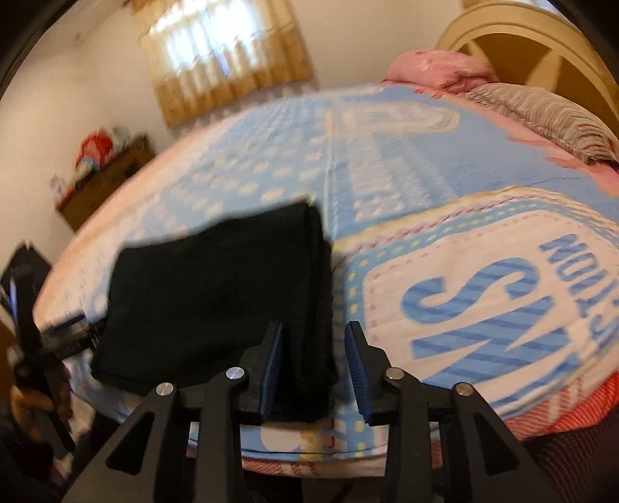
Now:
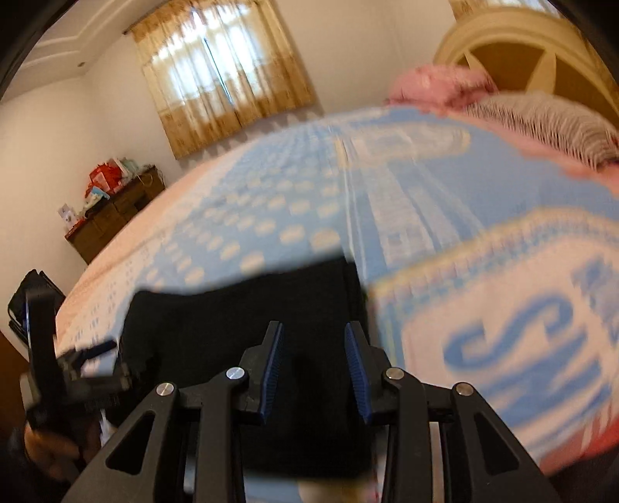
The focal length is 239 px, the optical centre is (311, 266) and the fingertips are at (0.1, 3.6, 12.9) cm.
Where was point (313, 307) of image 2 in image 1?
[280, 251]
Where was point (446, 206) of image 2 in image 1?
[423, 176]
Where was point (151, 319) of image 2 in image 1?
[134, 271]
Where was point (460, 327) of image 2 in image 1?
[421, 281]
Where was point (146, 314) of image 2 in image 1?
[129, 268]
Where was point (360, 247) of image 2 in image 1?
[334, 207]
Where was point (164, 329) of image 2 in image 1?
[147, 277]
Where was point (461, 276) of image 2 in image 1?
[426, 235]
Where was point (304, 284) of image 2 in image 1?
[274, 232]
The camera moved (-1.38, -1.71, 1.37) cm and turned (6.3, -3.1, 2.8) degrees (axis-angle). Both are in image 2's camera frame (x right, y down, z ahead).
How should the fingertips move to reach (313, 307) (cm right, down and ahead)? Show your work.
Match in image 1: (280, 251)
Lens distortion: small
Without the rotation = (280, 251) rotated by (-6.3, 3.1, -2.8) degrees = (293, 279)
Disparity in y = 279 - 307 = -28 px
Pixels from centre = 279 - 266 = 13 px
Depth = (focal length × move down - pixels from centre × move ahead) / disparity = (239 × (-1.71) - 13 × 1.37) / (-28) = (-408.69 - 17.81) / (-28) = -426.5 / (-28) = 15.2 cm
Right of the camera = (x - centre x) × depth / focal length = (313 - 311) × 15.2 / 239 = 0.1 cm
Down from the camera = (y - centre y) × depth / focal length = (307 - 266) × 15.2 / 239 = 2.6 cm
From the fingertips = (right, down, depth) - fingertips = (0.1, 2.6, 15.2) - (0.1, 3.6, 12.9) = (0.0, -1.0, 2.3) cm
If I closed now, would that point be between the fingertips? no
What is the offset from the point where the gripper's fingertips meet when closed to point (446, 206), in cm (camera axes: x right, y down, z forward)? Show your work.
Match in image 1: (423, 176)
Lens distortion: too large to triangulate
Estimated depth ≈ 22.6 cm
Right of the camera ≈ 14.8 cm
Down from the camera ≈ -6.6 cm
From the fingertips = (right, down, depth) - fingertips = (14.8, -6.6, 22.6) - (0.1, 3.6, 12.9) = (14.7, -10.2, 9.7) cm
If I closed now, would that point be between the fingertips? no
